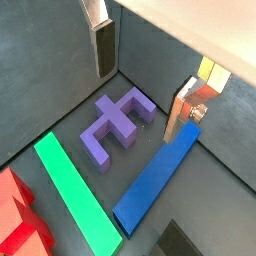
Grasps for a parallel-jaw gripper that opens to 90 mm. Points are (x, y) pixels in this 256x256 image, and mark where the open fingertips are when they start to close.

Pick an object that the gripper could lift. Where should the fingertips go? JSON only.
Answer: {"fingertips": [[91, 112], [109, 137]]}

